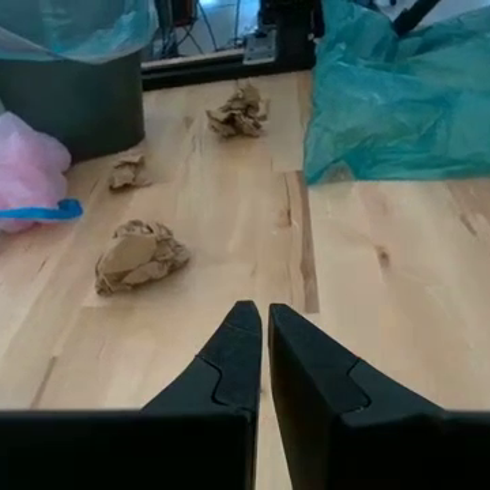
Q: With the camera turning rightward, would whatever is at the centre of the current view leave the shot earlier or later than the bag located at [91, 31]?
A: later
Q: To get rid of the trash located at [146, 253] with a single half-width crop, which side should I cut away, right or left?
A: left
